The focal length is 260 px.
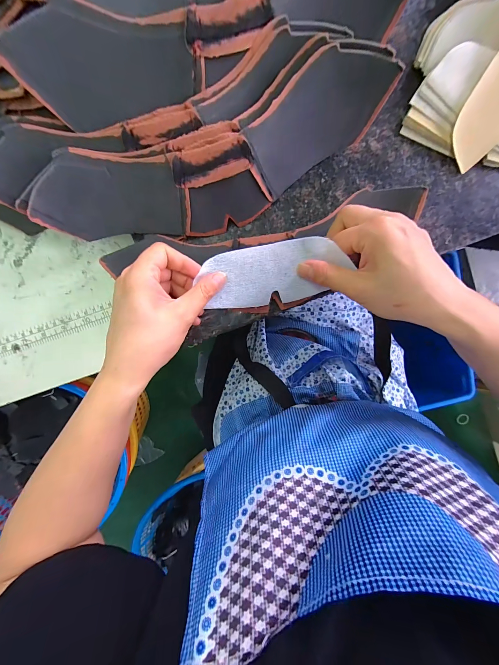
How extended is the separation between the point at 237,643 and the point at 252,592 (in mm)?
21

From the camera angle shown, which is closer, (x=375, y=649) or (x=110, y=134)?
(x=375, y=649)

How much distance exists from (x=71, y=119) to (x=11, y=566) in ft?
1.20

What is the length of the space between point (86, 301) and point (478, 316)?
384 mm

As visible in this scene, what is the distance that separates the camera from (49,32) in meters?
0.17

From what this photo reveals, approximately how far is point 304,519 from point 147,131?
1.063 ft

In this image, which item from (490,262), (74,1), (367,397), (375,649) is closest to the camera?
(375,649)

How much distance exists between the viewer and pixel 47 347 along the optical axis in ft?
1.02

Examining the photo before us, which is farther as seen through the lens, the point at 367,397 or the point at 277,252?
the point at 367,397

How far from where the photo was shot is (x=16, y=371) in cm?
31.5

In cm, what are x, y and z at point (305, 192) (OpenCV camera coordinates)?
(5.9, -14.5, 26.7)

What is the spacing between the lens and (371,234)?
0.20 metres

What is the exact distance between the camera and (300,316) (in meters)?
0.41

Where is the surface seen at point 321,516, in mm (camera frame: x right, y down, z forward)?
(52, 133, 185)

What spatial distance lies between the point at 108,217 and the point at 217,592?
304mm

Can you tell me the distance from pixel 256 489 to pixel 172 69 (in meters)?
0.33

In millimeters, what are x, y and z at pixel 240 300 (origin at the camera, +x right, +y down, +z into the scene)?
(-9, -33, 268)

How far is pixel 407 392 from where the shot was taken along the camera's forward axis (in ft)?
1.30

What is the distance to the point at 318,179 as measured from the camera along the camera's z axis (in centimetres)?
26.5

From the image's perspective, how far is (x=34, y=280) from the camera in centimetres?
29.8

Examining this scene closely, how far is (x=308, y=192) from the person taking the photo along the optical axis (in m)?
0.27

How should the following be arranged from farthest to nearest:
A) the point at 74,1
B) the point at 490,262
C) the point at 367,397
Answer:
the point at 490,262, the point at 367,397, the point at 74,1
